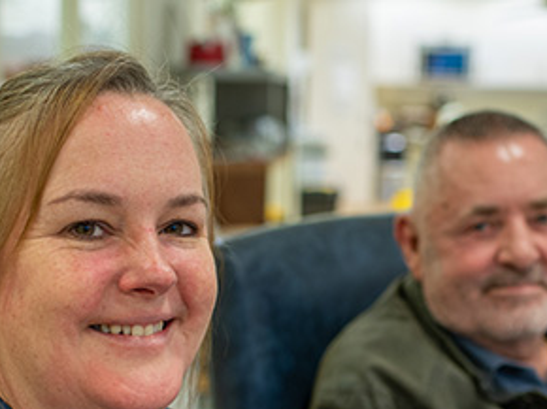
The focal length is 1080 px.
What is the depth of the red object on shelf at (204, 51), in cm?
460.2
